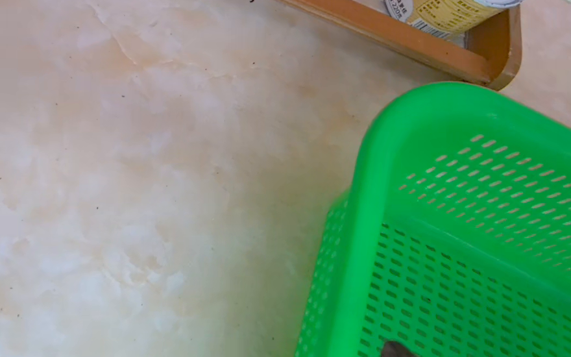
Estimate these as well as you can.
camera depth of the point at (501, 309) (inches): 14.1
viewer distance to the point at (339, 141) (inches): 13.3
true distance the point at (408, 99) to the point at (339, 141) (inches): 4.1
